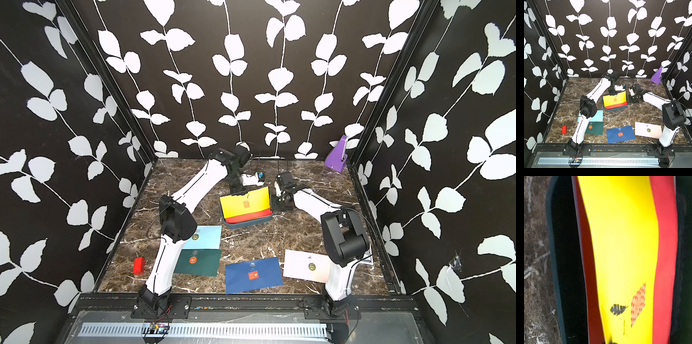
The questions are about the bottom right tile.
> distance camera the yellow envelope at 621,240
Use metres.
0.101
> please estimate depth for the spot at 649,226
Use metres.
0.151
> Hey, which is nearer the camera, the spot at 685,222 or the spot at 558,339?
spot at 685,222
> depth of the spot at 534,235
Use metres.
0.210
> Distance of the spot at 615,209 from the lens in metres?
0.097
> Camera-to-spot at 679,217 range in metres?
0.189
> What's the z-distance of the spot at 677,205 from the camera in metres?
0.186
